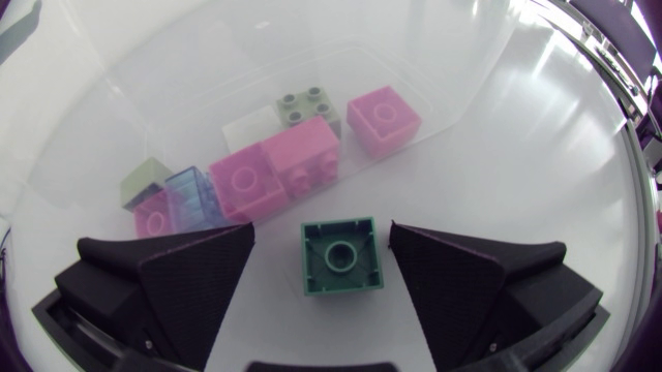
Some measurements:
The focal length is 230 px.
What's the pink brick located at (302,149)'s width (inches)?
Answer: About 1.3 inches.
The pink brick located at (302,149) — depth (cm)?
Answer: About 10.8 centimeters from the camera.
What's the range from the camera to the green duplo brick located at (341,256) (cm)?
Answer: The depth is 9.3 centimeters.
